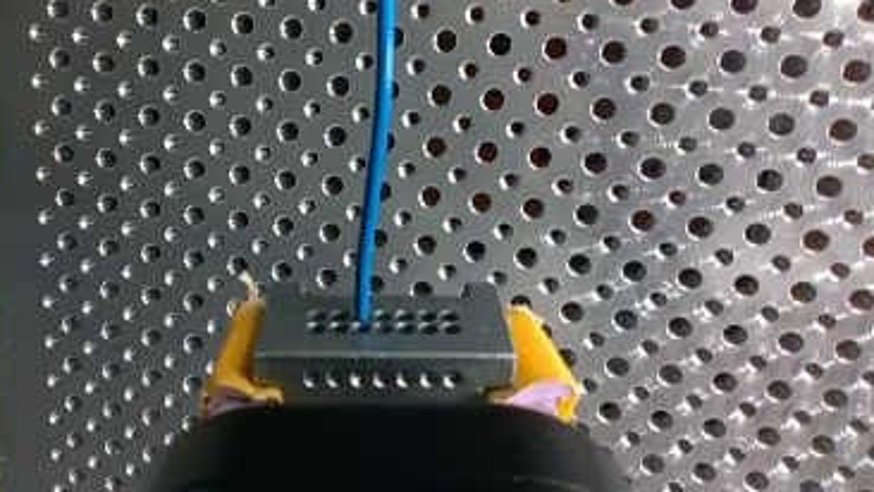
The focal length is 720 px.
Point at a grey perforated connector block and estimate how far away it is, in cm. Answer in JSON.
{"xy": [431, 354], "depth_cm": 10.9}
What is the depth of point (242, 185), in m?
0.301
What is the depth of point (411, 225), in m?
0.291
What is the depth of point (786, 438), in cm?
28.2
